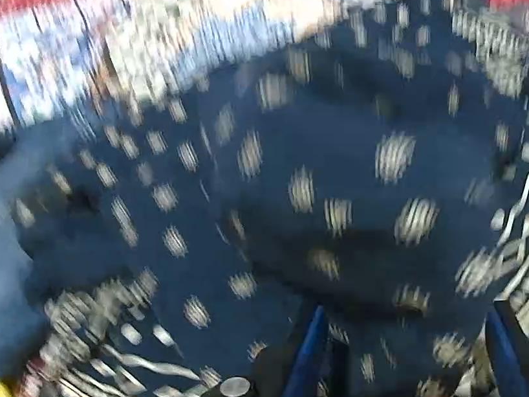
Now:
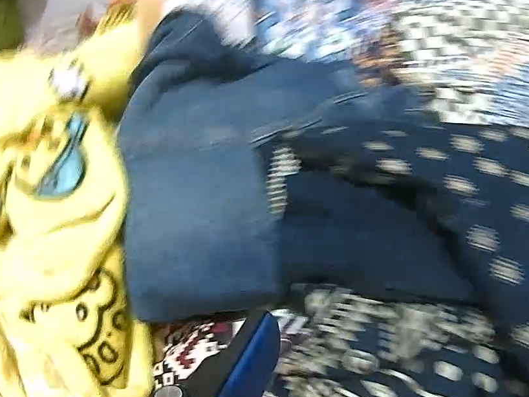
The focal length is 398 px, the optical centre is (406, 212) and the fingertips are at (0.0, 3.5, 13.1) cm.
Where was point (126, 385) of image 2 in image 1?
out of view
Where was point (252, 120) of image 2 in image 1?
[15, 188]
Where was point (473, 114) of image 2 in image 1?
[156, 97]
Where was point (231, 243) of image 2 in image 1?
[13, 293]
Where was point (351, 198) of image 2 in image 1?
[58, 221]
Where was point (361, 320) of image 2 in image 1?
[76, 314]
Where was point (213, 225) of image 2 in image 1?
[1, 286]
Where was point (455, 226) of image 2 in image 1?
[104, 214]
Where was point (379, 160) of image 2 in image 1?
[59, 185]
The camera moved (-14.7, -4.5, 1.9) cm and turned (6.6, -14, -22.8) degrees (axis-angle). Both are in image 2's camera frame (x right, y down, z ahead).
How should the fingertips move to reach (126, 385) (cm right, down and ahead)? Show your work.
In image 1: out of view, so can't triangulate
Depth by eye ≈ 19.5 cm
Right of the camera ≈ -18.5 cm
Down from the camera ≈ 11.4 cm
From the fingertips = (right, down, depth) - fingertips = (-18.5, 11.4, 19.5) - (0.0, 3.5, 13.1) = (-18.5, 7.9, 6.4) cm
Would the fingertips close on that exact spot? no
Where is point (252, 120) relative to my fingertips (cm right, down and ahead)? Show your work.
In image 1: (15, 188)
Lens distortion: too large to triangulate
Depth by eye ≈ 31.7 cm
Right of the camera ≈ -13.2 cm
Down from the camera ≈ -7.9 cm
From the fingertips = (right, down, depth) - fingertips = (-13.2, -7.9, 31.7) - (0.0, 3.5, 13.1) = (-13.2, -11.4, 18.6) cm
Would the fingertips close on that exact spot? no
